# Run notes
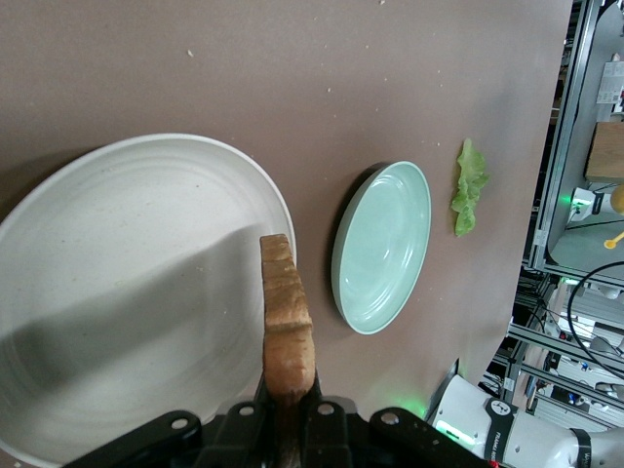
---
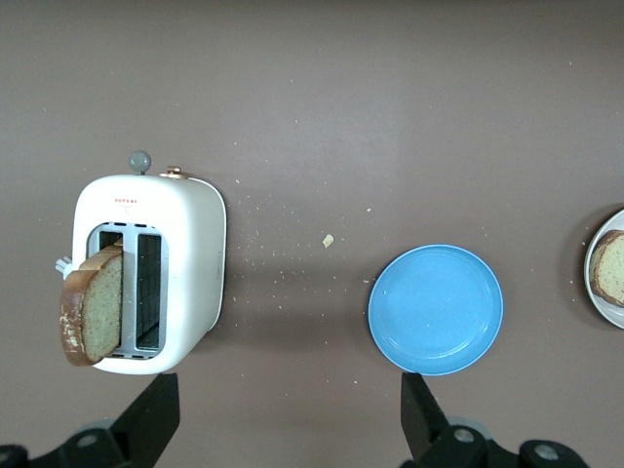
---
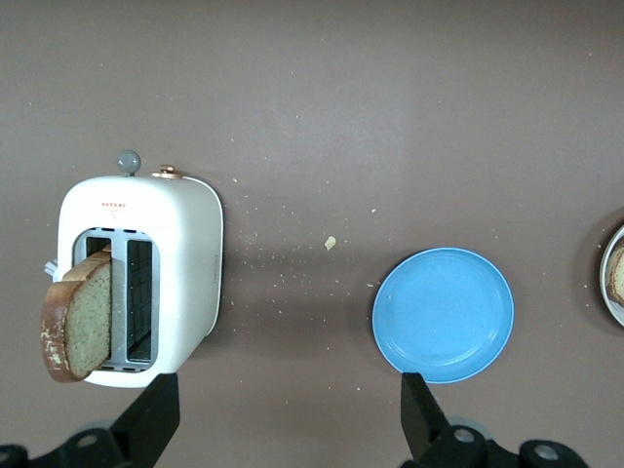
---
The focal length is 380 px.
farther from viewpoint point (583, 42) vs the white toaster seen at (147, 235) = point (583, 42)
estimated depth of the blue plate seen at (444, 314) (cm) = 54.2
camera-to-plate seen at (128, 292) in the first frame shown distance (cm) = 21.8
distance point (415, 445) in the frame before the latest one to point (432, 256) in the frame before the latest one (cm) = 45.2
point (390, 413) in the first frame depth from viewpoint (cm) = 11.1
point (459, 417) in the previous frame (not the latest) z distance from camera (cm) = 59.1
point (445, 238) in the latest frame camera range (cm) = 53.3
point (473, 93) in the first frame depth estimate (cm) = 60.1
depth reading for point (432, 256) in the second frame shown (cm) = 55.5
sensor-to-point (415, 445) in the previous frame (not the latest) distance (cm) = 12.7
